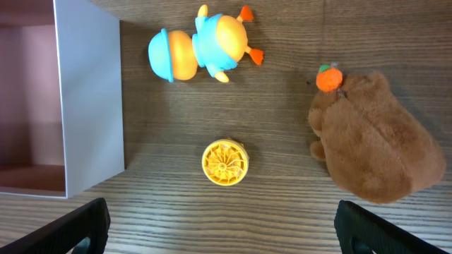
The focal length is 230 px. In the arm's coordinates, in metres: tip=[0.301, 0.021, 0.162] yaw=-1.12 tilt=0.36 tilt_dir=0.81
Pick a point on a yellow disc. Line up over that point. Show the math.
Yellow disc: pixel (224, 156)
Going straight down, the gripper lands at: (243, 145)
Error right in the picture ≈ -0.019 m
Error up in the picture ≈ -0.012 m
Picture right, in the arm's axes = (cos(yaw), sin(yaw)) = (cos(-1.12), sin(-1.12)) = (0.436, -0.900)
Picture up, in the arm's axes = (-sin(yaw), cos(yaw)) = (0.900, 0.436)
Move = error right × picture right + error up × picture up = -0.019 × (0.436, -0.900) + (-0.012) × (0.900, 0.436) = (-0.019, 0.012) m
Goal = tip + move = (0.301, 0.021) + (-0.019, 0.012) = (0.282, 0.033) m
Distance to move = √((-0.019)² + 0.012²) = 0.022 m
Already lined up (within 0.02 m)? 0.022 ≥ 0.02, so no
